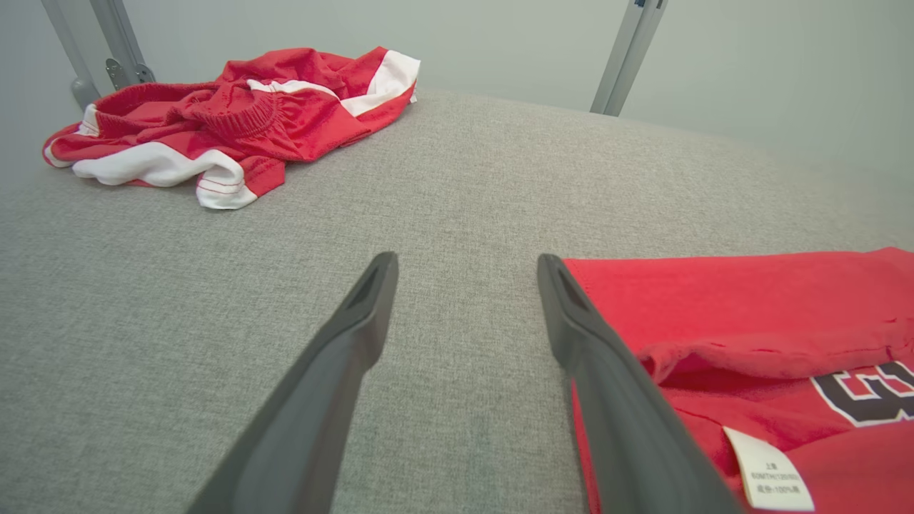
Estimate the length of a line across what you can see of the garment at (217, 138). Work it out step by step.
Actual span ≈ 26.5 cm
Edge pixels: (76, 174), (412, 90)
Span in the image = sqrt((412 - 76)^2 + (174 - 90)^2) = 346 px
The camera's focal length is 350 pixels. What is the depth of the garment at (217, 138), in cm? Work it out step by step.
Depth = focal length * actual span / span in the image = 350 * 26.5 / 346 = 26.8 cm
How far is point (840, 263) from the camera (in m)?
0.235
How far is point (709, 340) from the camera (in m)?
0.180
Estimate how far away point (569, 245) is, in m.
0.232
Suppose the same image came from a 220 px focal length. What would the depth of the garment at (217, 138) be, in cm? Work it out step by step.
Depth = focal length * actual span / span in the image = 220 * 26.5 / 346 = 16.8 cm
